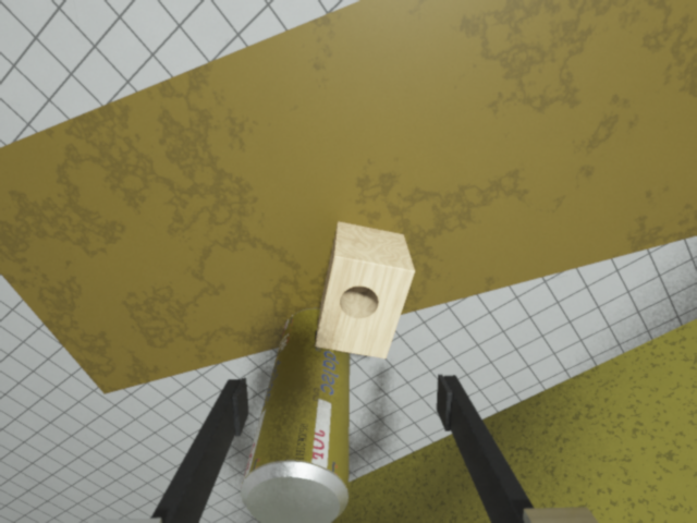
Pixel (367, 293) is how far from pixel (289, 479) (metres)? 0.12 metres
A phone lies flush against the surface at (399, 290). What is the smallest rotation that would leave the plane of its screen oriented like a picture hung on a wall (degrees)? 90°
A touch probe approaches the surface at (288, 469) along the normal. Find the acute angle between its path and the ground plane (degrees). 45°
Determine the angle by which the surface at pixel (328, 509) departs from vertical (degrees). 90°
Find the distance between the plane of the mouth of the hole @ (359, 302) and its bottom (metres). 0.03 metres
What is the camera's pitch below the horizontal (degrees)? 63°
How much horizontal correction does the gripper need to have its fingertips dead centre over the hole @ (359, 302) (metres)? 0.01 metres
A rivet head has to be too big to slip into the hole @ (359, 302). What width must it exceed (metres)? 0.02 metres
